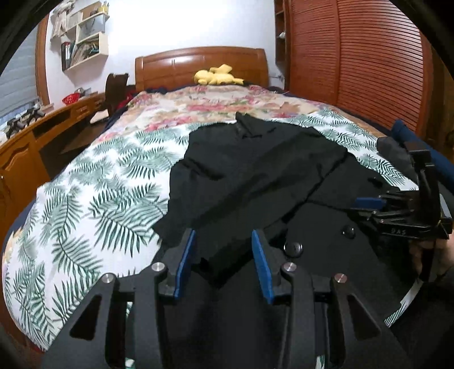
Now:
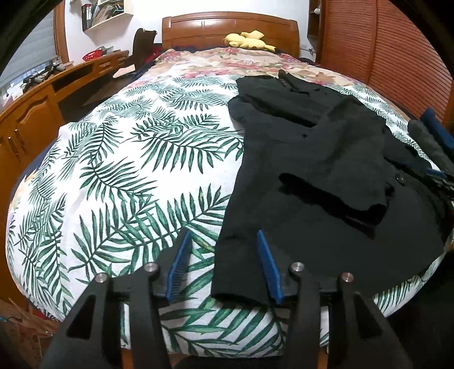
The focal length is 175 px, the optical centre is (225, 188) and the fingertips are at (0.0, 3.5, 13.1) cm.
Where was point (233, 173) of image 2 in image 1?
[151, 259]
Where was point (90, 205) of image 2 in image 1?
[61, 277]
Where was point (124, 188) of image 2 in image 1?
[82, 265]
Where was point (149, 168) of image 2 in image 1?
[99, 247]
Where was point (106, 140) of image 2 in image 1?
[69, 215]
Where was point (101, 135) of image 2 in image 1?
[66, 210]
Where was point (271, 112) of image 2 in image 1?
[209, 176]
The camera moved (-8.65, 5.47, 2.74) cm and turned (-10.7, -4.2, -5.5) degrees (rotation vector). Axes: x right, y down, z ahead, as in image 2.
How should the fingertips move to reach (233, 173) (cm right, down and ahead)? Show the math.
Match in image 1: (151, 259)
Lens distortion: too large to triangulate
Depth by eye ≈ 17.3 cm
Right of the camera = (x - centre x) · depth / focal length = (233 - 225) · 17.3 / 175 = 0.8 cm
Down from the camera = (y - centre y) · depth / focal length = (173 - 188) · 17.3 / 175 = -1.5 cm
Offset = (right, down, depth) - fingertips = (0.8, -1.5, 17.3) - (0.0, 3.5, 13.1) = (0.8, -5.0, 4.2) cm
Between the fingers? no
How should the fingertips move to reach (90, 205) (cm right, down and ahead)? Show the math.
Match in image 1: (61, 277)
Lens distortion: too large to triangulate
Depth by eye ≈ 13.9 cm
Right of the camera ≈ -13.8 cm
Down from the camera ≈ 1.8 cm
Offset = (right, down, depth) - fingertips = (-13.8, 1.8, 13.9) - (0.0, 3.5, 13.1) = (-13.8, -1.7, 0.8) cm
Between the fingers? no
